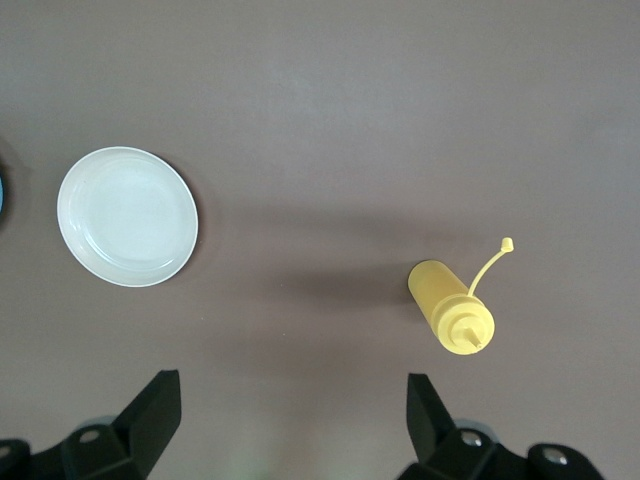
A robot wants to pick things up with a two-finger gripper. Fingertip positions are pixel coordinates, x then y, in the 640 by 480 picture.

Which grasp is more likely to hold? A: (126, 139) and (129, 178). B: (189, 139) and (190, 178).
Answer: A

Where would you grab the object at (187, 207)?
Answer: [[103, 142], [119, 182]]

